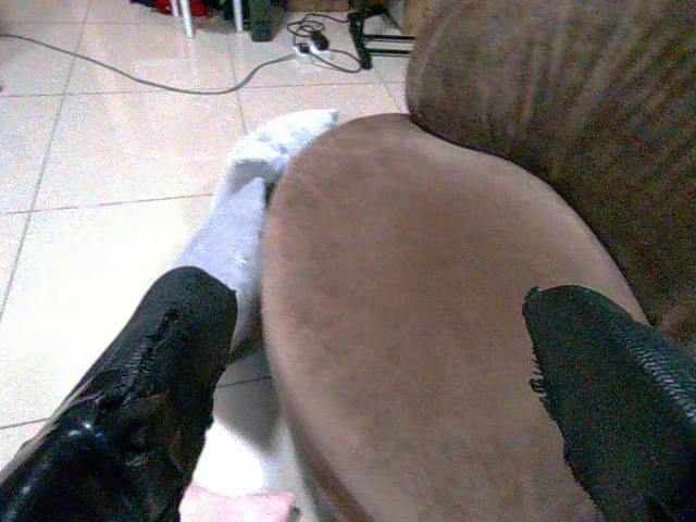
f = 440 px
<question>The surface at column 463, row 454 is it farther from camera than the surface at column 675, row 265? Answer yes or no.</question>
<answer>No.</answer>
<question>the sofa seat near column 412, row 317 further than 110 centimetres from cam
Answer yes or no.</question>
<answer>No.</answer>
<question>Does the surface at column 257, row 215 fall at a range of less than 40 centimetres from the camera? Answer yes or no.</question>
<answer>No.</answer>
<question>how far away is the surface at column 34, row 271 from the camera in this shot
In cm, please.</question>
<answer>100.1</answer>
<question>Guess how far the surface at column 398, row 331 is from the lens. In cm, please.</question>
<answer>50.0</answer>
